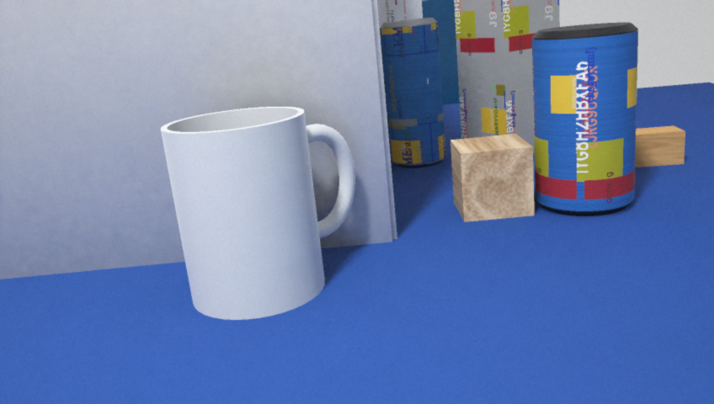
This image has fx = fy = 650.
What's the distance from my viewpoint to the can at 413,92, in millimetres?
The camera is 583 mm from the can at 413,92.
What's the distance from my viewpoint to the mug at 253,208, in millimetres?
The camera is 318 mm from the mug at 253,208.
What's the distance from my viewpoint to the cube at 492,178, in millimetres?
The camera is 438 mm from the cube at 492,178.
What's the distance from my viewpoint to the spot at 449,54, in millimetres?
The camera is 2405 mm from the spot at 449,54.
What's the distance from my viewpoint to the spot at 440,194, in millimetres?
The camera is 518 mm from the spot at 440,194.
